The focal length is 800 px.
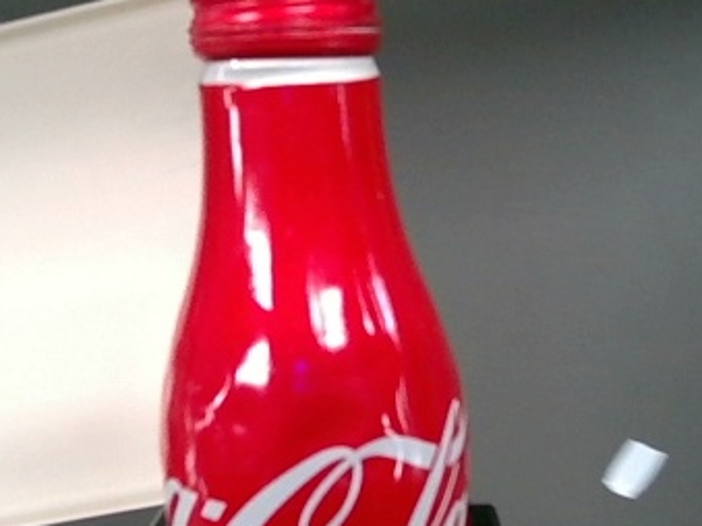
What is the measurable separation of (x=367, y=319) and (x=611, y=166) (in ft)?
1.082

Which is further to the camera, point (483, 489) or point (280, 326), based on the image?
point (483, 489)

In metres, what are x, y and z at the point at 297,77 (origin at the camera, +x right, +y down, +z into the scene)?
(-0.007, -0.025, 0.110)

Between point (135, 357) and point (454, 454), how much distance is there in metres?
0.340

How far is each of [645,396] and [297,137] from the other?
35.5 cm

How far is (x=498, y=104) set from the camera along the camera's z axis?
41.3 centimetres

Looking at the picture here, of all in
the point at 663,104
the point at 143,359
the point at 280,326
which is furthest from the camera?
the point at 143,359

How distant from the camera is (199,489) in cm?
11.7

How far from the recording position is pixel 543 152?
1.353 feet

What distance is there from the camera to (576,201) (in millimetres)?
412

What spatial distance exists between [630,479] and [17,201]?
0.362 meters

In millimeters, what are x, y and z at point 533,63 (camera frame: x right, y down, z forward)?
(94, -103, 411)

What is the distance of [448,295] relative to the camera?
420 mm

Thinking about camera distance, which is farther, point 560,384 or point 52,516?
point 52,516

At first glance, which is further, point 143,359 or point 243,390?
point 143,359

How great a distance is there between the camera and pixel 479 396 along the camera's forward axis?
42.2 cm

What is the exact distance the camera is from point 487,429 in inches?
16.61

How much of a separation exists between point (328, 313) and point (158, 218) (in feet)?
1.105

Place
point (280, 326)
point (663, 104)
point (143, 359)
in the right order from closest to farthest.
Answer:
1. point (280, 326)
2. point (663, 104)
3. point (143, 359)

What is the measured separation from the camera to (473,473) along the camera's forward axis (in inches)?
16.71

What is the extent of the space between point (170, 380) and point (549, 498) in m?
0.342

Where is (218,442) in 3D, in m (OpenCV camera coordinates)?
(-0.019, 0.026, 0.114)

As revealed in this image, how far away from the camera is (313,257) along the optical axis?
0.111m
